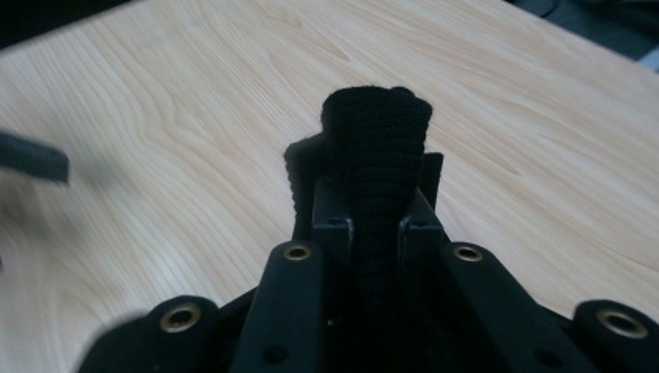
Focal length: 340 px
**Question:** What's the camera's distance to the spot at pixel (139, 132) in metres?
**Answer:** around 0.273 metres

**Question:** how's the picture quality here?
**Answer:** it's a bit soft and grainy, with the dark parts losing detail.

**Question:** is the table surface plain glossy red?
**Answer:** no, it's pale wood grain

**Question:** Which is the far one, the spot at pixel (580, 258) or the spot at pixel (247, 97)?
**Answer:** the spot at pixel (247, 97)

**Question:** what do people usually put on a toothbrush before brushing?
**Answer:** toothpaste

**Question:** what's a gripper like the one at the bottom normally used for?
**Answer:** grabbing and holding things

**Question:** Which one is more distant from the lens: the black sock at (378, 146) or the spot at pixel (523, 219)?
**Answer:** the spot at pixel (523, 219)

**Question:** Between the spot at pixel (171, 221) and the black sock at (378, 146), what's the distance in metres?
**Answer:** around 0.193 metres

